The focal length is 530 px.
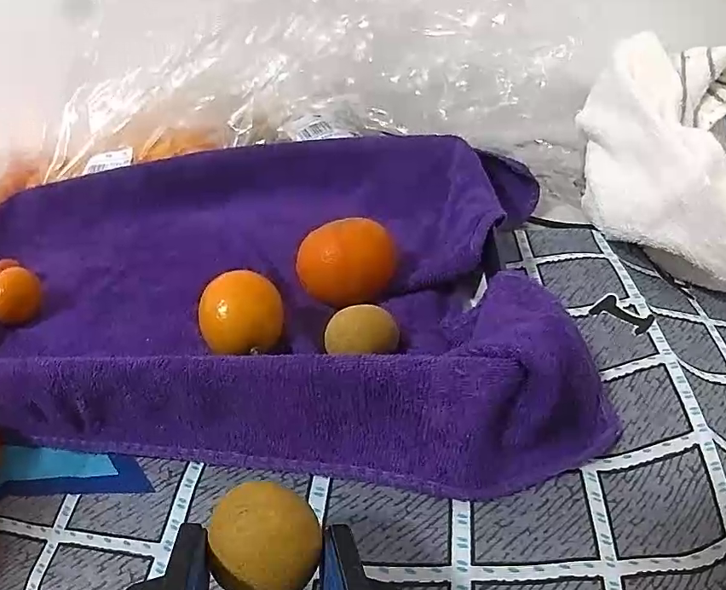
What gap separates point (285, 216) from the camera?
0.977 feet

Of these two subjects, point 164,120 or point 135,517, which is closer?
point 135,517

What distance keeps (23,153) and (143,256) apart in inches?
10.91

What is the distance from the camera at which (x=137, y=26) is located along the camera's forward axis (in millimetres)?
386

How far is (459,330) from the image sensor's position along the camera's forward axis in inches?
7.32

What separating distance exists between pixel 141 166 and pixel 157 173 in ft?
0.046

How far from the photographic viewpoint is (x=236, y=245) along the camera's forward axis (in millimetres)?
272

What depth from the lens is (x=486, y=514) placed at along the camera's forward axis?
0.136 metres

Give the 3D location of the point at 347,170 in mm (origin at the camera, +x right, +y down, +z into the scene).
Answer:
(-7, -74, 307)

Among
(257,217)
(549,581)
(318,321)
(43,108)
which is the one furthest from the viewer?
(43,108)

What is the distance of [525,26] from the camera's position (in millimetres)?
349

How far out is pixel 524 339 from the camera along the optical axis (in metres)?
0.141

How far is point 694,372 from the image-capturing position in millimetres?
172

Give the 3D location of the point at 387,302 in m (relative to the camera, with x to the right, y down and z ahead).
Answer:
(0.010, 0.003, 0.211)

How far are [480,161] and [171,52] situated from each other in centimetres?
28.0

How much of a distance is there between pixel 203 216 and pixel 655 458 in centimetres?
27.2

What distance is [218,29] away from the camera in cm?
39.1

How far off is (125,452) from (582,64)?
39.8 centimetres

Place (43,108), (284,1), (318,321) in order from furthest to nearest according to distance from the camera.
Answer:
(43,108) > (284,1) > (318,321)

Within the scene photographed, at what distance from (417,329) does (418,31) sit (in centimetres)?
27.2

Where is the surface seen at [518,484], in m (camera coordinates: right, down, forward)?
(0.047, 0.053, 0.142)

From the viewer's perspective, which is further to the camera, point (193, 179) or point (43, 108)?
point (43, 108)

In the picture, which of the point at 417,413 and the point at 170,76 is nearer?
the point at 417,413
